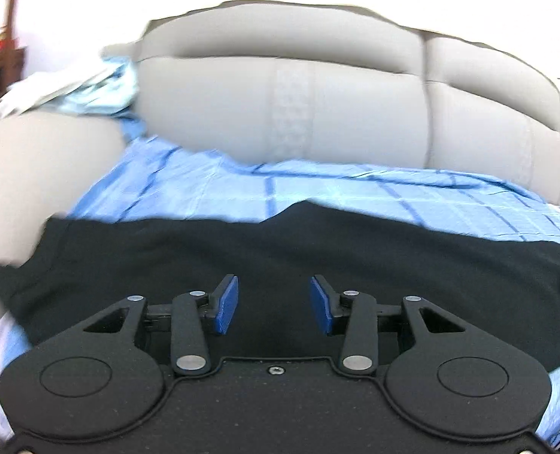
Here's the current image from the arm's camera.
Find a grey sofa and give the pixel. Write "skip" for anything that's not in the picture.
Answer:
(277, 106)
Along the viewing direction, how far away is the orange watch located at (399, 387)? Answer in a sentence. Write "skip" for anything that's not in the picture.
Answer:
skip
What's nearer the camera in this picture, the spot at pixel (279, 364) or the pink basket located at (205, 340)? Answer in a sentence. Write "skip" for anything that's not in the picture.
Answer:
skip
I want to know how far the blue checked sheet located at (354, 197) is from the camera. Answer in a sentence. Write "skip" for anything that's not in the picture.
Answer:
It's roughly 42.0 cm from the lens.
